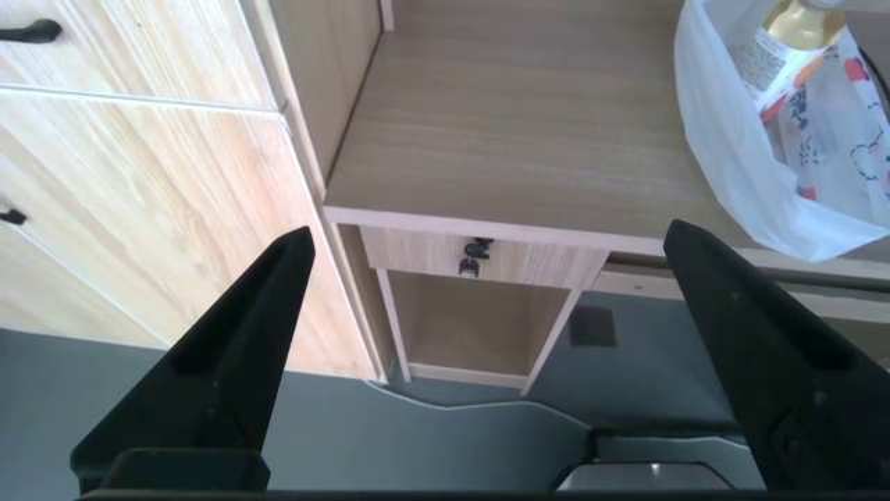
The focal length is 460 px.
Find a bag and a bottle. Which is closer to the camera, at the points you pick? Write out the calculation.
Bag: at (808, 203), depth ≈ 38.6 cm
Bottle: at (780, 57), depth ≈ 45.5 cm
Comparison: 38.6 < 45.5
Closer to the camera: bag
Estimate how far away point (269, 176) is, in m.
0.468
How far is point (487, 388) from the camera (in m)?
1.100
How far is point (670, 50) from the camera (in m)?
0.645
